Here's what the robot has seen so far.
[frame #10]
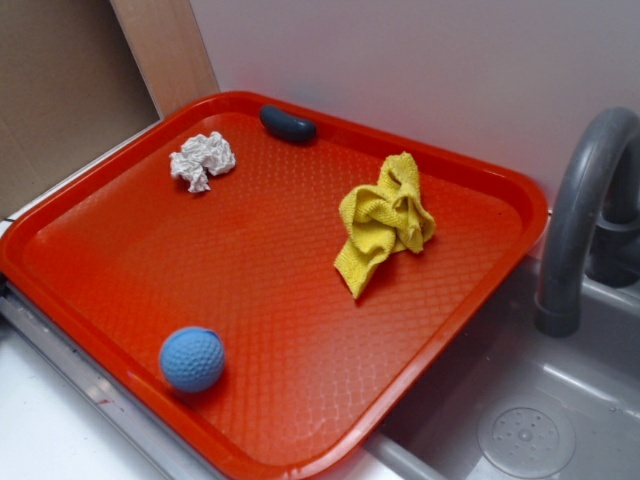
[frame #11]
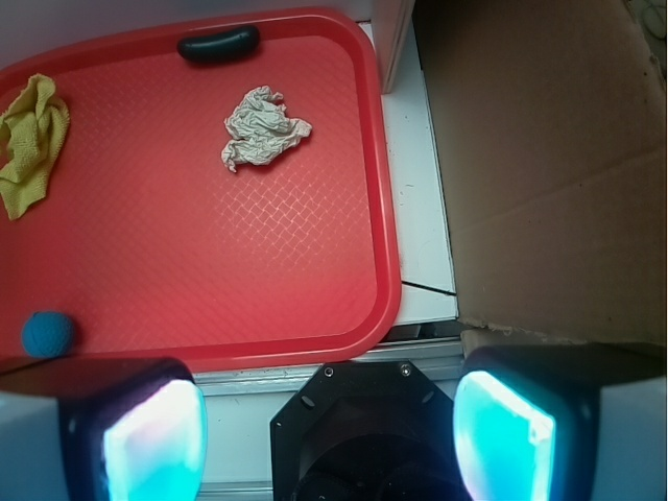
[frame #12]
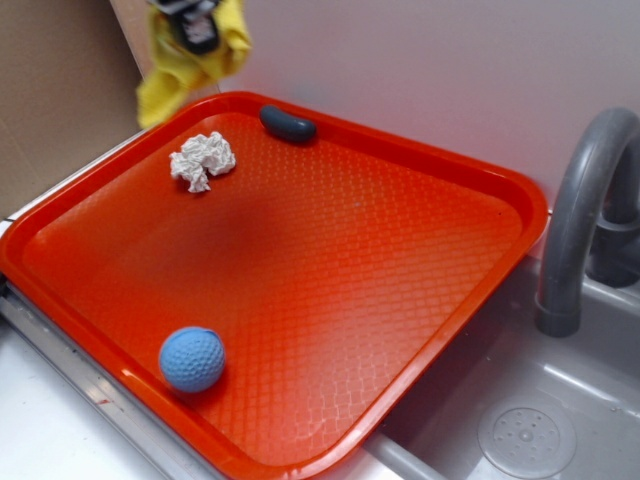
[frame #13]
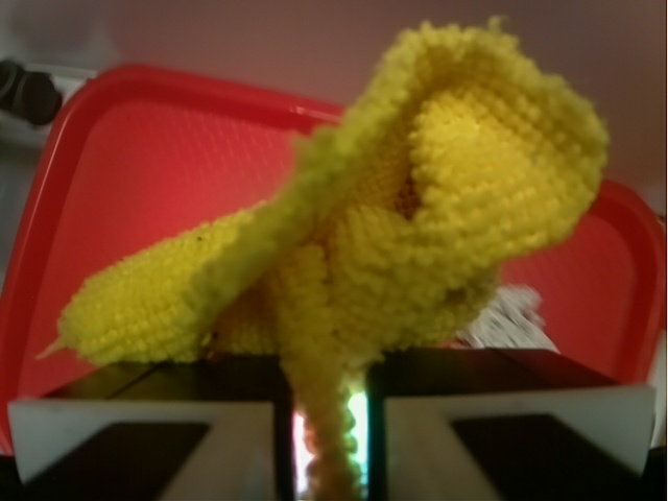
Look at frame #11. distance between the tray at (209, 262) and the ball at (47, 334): 14 centimetres
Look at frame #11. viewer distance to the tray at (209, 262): 29 centimetres
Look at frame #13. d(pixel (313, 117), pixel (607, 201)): 20 centimetres
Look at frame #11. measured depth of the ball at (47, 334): 27 centimetres
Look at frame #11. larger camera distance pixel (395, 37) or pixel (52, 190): pixel (52, 190)
